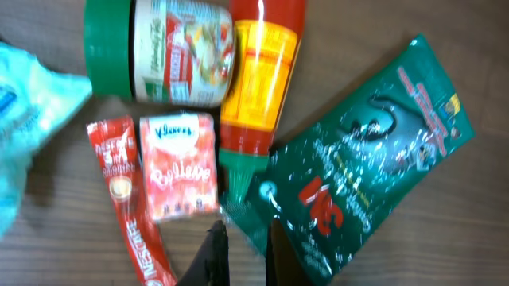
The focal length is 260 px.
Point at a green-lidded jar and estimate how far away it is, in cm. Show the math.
Position in the image: (160, 42)
Edges: (84, 43), (234, 56)
Apparent size = sqrt((234 - 84)**2 + (56 - 43)**2) = 151 px
Real size ~ 8.2 cm
Depth = focal length * real size / apparent size = 260 * 8.2 / 151 = 14.1 cm
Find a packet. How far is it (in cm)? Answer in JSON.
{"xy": [338, 179], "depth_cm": 25.3}
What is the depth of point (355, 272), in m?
0.28
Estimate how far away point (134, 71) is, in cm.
15.0
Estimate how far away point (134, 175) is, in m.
0.19
